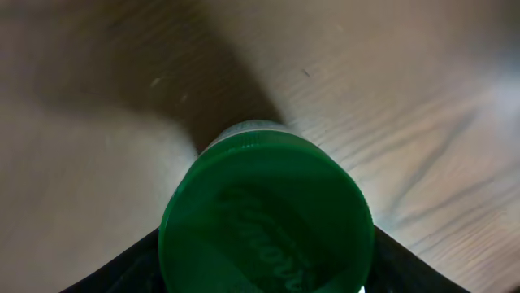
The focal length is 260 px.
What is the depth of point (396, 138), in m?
0.191
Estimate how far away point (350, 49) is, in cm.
17.0
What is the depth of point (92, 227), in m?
0.164
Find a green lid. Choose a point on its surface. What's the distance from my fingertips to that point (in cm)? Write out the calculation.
Where the fingertips would meet: pixel (258, 240), depth ≈ 9.5 cm
Green lid: pixel (266, 231), depth ≈ 7.3 cm
Ahead = object depth - fingertip depth = 7.3 - 9.5 = -2.2 cm
Right of the fingertips ≈ 0.2 cm
Down from the fingertips ≈ -1.0 cm
Straight-line distance = sqrt(ahead^2 + right^2 + down^2) = sqrt((-2.2)^2 + 0.2^2 + (-1.0)^2) = 2.4 cm
